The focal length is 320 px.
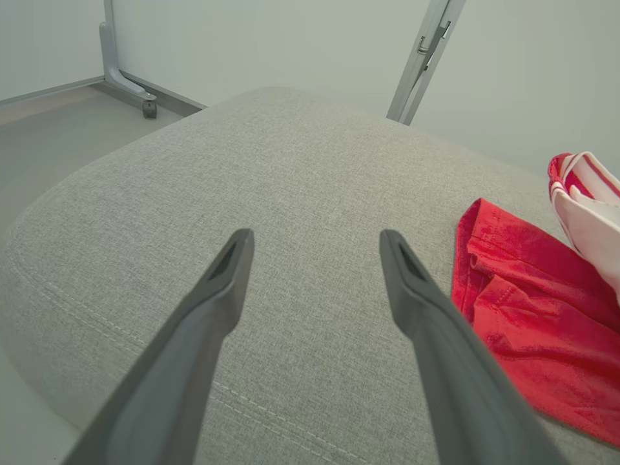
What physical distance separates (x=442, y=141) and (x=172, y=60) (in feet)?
2.672

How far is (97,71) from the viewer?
899 millimetres

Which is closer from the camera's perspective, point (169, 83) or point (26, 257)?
point (26, 257)

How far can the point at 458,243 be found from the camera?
26.1cm

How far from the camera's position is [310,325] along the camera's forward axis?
8.00 inches

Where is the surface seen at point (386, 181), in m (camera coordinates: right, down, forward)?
(0.078, -0.052, 0.316)

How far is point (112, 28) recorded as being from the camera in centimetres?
86.6

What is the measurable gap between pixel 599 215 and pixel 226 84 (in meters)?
0.884

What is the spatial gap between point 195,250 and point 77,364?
0.341ft

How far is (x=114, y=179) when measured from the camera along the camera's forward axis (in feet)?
0.871

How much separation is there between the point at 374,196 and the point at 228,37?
73.2cm

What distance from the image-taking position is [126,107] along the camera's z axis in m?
0.954

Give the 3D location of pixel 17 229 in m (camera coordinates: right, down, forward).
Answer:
(-0.222, -0.002, 0.229)

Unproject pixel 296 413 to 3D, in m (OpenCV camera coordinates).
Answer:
(-0.007, 0.101, 0.177)

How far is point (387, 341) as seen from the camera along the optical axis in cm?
20.3

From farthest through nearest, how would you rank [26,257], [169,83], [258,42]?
[169,83] > [258,42] > [26,257]

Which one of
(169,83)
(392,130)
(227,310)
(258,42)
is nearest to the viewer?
(227,310)

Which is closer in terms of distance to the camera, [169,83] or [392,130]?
[392,130]

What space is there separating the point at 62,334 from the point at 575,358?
1.079ft

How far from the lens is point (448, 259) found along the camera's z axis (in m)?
0.251

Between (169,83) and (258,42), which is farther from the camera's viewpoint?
(169,83)

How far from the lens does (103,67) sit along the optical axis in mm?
911

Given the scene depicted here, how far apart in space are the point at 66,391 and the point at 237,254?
0.215 meters
